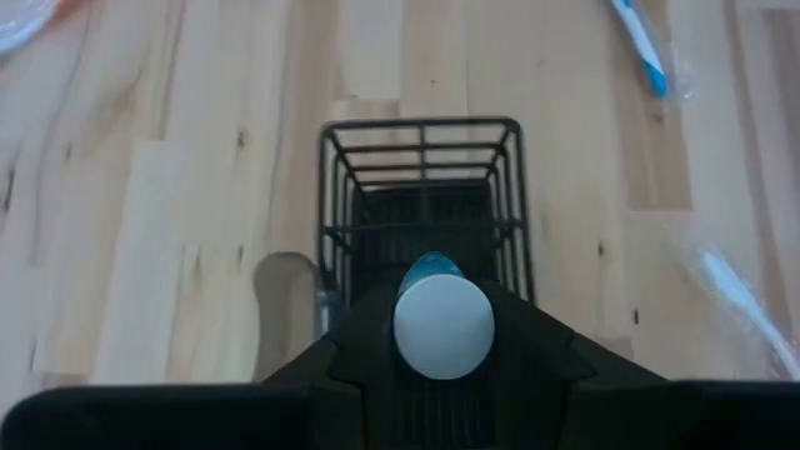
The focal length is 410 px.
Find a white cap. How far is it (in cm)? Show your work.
Position in the image: (443, 310)
Endpoints: (444, 274), (444, 379)
Size in pixels = 379 - 274 = 105 px
Physical size ~ 2.2 cm
Depth = focal length * physical size / size in pixels = 410 * 2.2 / 105 = 8.6 cm
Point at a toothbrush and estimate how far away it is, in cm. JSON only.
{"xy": [634, 23], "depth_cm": 25.9}
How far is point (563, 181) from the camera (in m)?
0.247
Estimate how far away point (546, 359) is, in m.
0.066
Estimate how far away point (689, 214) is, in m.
0.238
